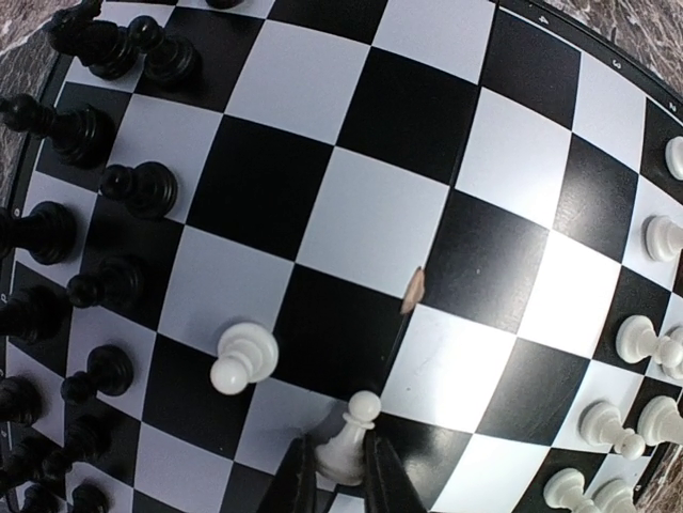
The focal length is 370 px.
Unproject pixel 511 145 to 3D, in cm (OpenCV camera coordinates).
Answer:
(5.0, -3.1, 9.0)

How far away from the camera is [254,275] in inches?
3.65

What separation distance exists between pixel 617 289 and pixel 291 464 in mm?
108

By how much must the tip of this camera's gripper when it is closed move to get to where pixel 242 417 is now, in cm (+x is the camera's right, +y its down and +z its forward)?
(-2.8, -0.9, 0.3)

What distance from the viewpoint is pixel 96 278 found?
0.251 feet

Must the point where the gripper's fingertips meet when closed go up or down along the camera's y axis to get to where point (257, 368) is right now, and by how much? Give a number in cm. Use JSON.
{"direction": "up", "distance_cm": 2.7}

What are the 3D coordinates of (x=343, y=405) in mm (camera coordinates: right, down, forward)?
(3, 40, 94)

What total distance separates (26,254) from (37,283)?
1.1cm

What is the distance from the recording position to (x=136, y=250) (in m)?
0.09

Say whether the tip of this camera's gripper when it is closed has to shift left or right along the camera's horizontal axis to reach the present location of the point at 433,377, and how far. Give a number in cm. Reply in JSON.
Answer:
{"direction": "right", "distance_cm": 2.5}

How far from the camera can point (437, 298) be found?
0.303 feet

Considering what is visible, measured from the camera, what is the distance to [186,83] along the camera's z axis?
0.296 ft

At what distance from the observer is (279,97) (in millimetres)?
90

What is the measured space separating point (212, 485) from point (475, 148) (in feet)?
0.42

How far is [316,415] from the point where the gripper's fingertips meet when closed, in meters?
0.01

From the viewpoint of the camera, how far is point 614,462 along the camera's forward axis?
9.5cm

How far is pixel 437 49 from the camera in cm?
8.9

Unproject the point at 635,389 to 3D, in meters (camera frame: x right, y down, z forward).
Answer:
(0.108, 0.047, 0.093)

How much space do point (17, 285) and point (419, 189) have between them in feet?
0.44

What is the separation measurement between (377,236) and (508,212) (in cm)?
3.7

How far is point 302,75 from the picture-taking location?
90 millimetres

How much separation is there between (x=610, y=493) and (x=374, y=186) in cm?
14.4
